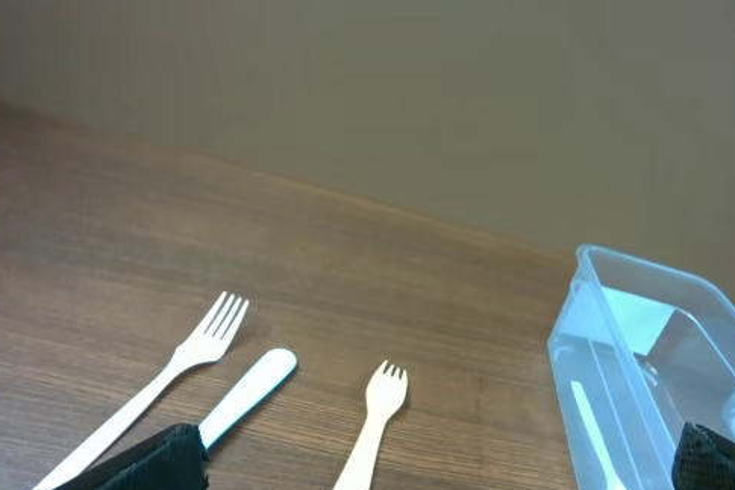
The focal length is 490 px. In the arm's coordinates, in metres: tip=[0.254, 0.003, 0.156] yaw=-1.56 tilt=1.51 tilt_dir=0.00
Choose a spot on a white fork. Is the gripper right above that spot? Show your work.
White fork: at (203, 348)
Where the gripper would land: below the picture
Offset right in the picture ~ -0.116 m
Offset up in the picture ~ 0.193 m
Picture right, in the arm's axes = (cos(yaw), sin(yaw)) = (cos(-1.56), sin(-1.56)) = (0.011, -1.000)
Picture up, in the arm's axes = (-sin(yaw), cos(yaw)) = (1.000, 0.011)
Move = offset right * picture right + offset up * picture up = -0.116 * (0.011, -1.000) + 0.193 * (1.000, 0.011) = (0.192, 0.118) m
New position = tip + move = (0.254, 0.003) + (0.192, 0.118) = (0.446, 0.121) m
Length of the move = sqrt(0.192**2 + 0.118**2) = 0.225 m
Lined up (within 0.02 m)? 0.225 >= 0.02, so no
